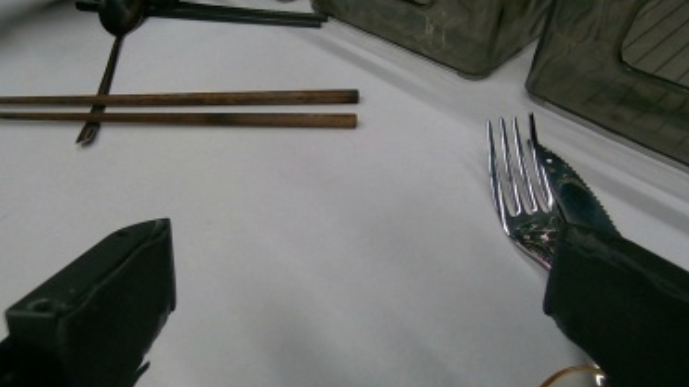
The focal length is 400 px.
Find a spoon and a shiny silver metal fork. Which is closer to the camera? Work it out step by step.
Spoon: pixel (121, 8), depth: about 31.8 cm
Shiny silver metal fork: pixel (526, 208), depth: about 16.2 cm
Depths: 16.2 < 31.8
Closer to the camera: shiny silver metal fork
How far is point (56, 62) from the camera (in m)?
0.308
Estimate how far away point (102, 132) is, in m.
0.240
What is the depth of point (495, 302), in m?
0.141
